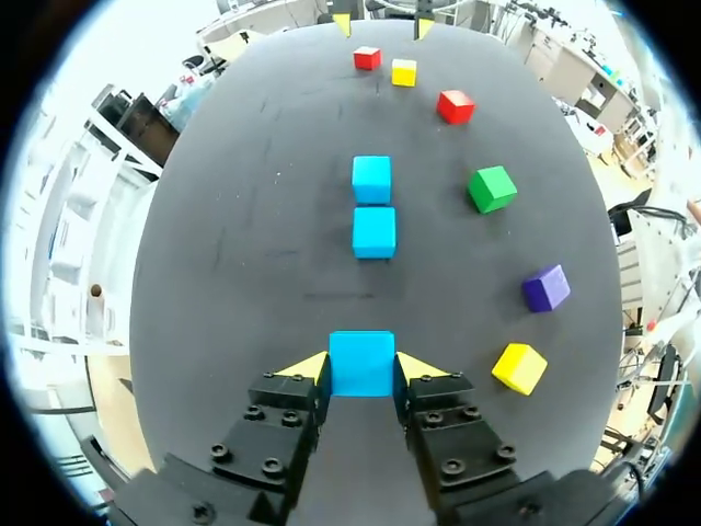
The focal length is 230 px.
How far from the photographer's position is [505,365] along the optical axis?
14.6cm

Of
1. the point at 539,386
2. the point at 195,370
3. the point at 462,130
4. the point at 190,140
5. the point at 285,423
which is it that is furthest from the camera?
the point at 190,140

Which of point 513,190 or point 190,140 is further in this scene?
point 190,140

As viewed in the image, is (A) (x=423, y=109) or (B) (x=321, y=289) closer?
(B) (x=321, y=289)

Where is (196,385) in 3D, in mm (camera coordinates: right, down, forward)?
(-175, 124, 175)

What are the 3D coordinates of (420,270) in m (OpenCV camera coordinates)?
(0.048, 0.002, 0.184)

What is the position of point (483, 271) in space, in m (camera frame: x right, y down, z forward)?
(0.105, 0.003, 0.179)

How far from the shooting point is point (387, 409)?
16.1 centimetres

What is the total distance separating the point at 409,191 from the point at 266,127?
0.200 m

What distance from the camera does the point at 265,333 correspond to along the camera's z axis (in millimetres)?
182

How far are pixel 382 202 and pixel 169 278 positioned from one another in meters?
0.256

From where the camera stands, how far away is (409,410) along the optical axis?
75 mm

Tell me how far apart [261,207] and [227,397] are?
0.630 feet

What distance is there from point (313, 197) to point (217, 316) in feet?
0.485

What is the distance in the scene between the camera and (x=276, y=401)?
0.230 feet

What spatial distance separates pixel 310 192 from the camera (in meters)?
0.208

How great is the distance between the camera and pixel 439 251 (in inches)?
7.32

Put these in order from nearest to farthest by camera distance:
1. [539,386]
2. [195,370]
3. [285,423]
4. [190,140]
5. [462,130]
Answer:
[285,423] < [539,386] < [195,370] < [462,130] < [190,140]

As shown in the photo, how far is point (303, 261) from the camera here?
0.193 metres

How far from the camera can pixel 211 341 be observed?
184mm

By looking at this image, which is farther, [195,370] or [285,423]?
[195,370]

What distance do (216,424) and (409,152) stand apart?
34.8cm

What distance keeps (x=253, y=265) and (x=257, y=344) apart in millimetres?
72
